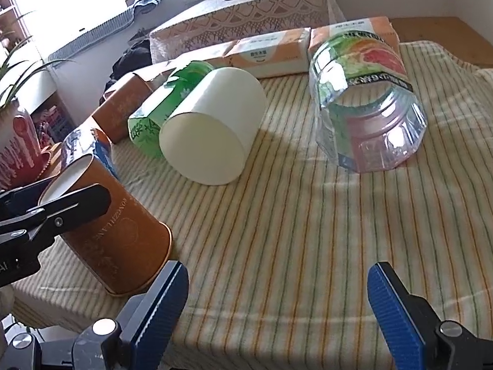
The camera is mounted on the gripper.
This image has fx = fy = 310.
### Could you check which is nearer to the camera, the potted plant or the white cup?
white cup

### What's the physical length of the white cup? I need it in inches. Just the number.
4.3

